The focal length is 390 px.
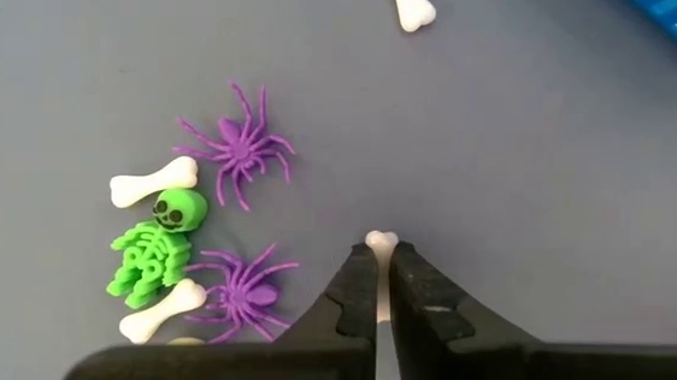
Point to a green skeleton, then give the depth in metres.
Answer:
[152,249], 0.107 metres

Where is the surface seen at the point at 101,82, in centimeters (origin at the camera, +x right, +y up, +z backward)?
(-6.9, 3.1, -11.7)

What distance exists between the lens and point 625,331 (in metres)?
0.102

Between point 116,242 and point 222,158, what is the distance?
0.036 metres

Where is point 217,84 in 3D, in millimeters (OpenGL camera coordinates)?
(-34, 30, -113)

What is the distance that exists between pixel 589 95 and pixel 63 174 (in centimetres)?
15.1

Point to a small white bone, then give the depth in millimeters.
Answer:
(382, 239), 101 millimeters

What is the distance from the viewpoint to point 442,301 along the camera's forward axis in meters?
0.068

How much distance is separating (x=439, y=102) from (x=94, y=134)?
100 millimetres

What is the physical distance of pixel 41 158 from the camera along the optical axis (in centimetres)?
12.0

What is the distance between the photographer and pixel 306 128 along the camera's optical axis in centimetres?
11.1

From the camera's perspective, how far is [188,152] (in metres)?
0.113

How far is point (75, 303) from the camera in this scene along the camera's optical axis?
11.9cm

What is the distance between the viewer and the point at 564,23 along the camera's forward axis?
103 mm

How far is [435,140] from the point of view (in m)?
0.107
